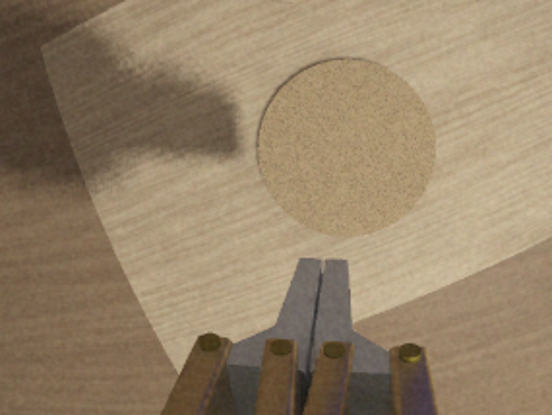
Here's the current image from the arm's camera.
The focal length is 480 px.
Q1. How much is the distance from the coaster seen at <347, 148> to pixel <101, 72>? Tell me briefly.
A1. roughly 14.2 centimetres

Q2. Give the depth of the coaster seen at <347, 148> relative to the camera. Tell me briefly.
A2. Maybe 23.9 centimetres.

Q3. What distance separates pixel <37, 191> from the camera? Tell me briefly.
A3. 27.0 centimetres.

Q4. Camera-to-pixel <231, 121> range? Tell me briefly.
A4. 24.7 centimetres or so.

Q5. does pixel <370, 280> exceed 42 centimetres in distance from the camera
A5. no

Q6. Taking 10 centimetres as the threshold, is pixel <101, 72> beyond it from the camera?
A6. yes

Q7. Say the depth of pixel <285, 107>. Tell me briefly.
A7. I'd say 23.8 centimetres.

